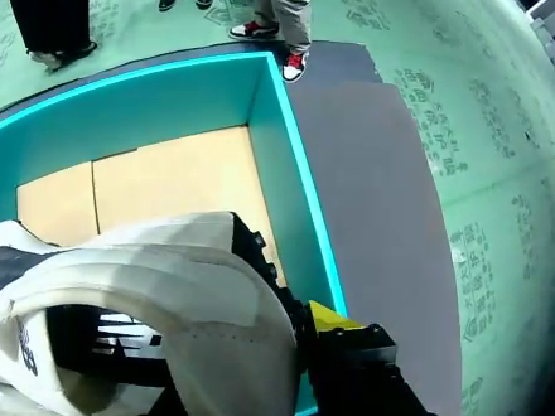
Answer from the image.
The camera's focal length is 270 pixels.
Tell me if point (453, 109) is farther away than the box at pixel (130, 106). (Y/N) Y
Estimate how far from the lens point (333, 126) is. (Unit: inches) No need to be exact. 14 inches
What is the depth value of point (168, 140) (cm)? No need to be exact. 30 centimeters
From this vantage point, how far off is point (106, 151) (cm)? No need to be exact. 27 centimeters
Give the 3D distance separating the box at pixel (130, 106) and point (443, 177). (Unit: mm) 1656 millimeters
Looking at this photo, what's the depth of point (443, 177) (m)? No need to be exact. 1.40 meters
